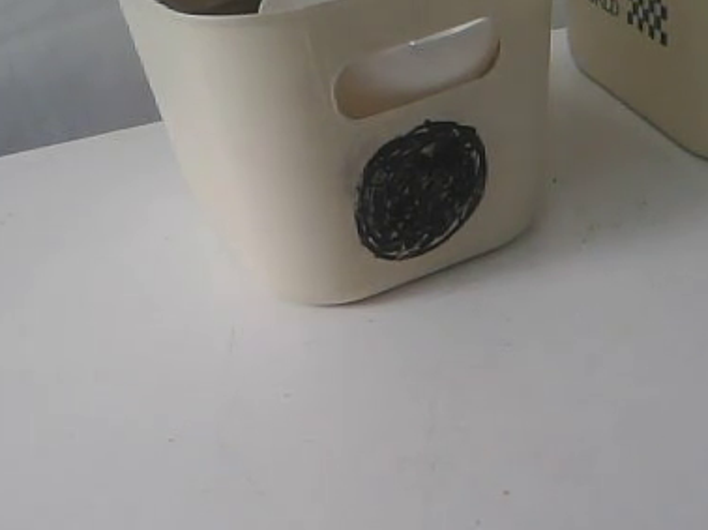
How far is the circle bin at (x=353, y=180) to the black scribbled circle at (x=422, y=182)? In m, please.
Roughly 0.04m
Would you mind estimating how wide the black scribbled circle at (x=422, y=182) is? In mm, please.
Roughly 69mm
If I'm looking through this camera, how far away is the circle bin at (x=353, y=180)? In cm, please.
Roughly 41cm
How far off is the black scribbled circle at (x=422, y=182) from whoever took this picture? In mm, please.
Roughly 429mm
